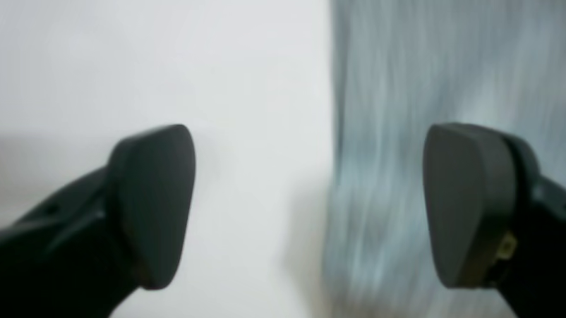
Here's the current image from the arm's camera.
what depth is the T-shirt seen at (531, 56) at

Roughly 0.186 m from the viewpoint.

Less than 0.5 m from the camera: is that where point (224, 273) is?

yes

